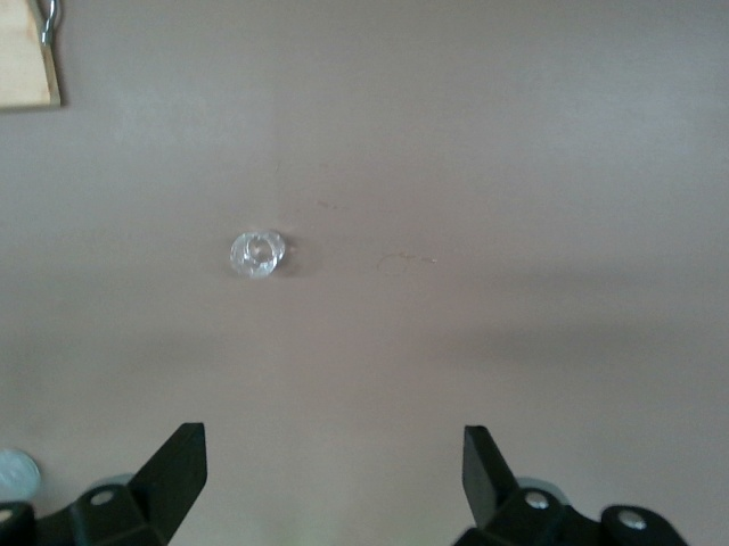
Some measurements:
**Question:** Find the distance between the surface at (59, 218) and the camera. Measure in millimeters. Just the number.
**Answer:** 520

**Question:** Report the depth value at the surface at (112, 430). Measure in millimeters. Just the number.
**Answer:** 582

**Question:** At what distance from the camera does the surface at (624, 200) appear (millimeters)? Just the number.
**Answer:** 511

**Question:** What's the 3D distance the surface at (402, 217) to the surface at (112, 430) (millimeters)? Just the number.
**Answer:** 474

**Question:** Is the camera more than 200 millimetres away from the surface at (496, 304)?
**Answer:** yes

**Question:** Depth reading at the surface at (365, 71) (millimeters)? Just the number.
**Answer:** 482

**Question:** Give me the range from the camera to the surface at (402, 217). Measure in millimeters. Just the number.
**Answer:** 517

